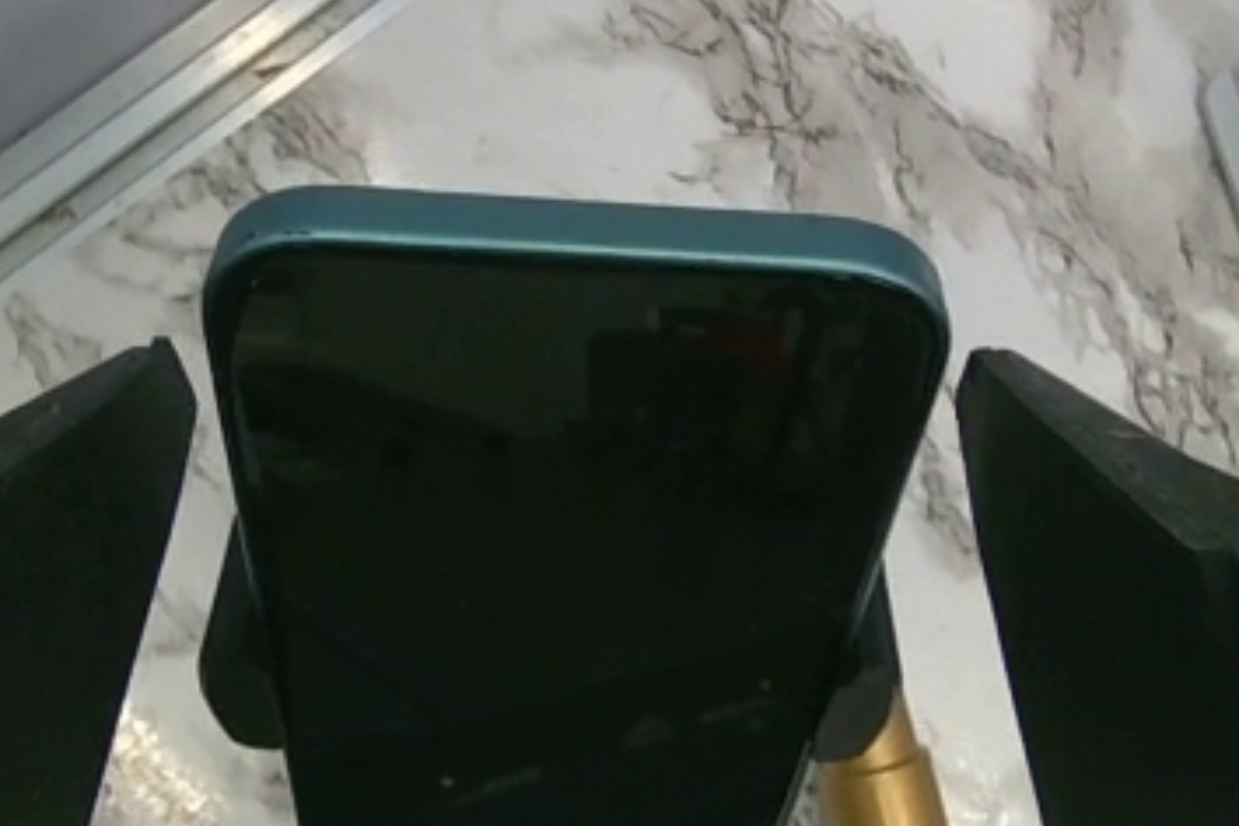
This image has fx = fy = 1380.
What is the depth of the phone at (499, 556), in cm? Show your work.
Physical size: about 7.0 cm
Opposite edges: (235, 540), (878, 580)
Size in pixels = sqrt((878 - 235)^2 + (580 - 540)^2) = 644 px
Distance = focal length * physical size / size in pixels = 1380 * 7.0 / 644 = 15.0 cm
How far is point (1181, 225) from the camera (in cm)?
42.9
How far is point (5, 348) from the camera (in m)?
0.370
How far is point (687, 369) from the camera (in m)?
0.129
